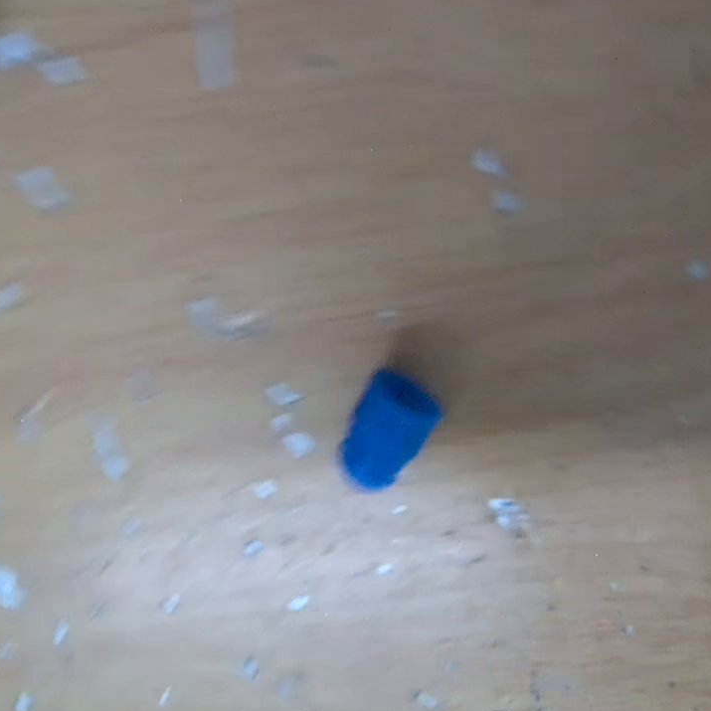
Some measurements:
<question>I'm curious how wide the blue stopper at (395, 416) is. I need it in centimeters. Just the number.</question>
<answer>1.5</answer>
<question>How much distance separates the camera from the blue stopper at (395, 416), in centimeters? Just the number.</question>
<answer>12.9</answer>
<question>Along whichever side is longest, how long is the blue stopper at (395, 416), in centimeters? Just the number.</question>
<answer>2.2</answer>
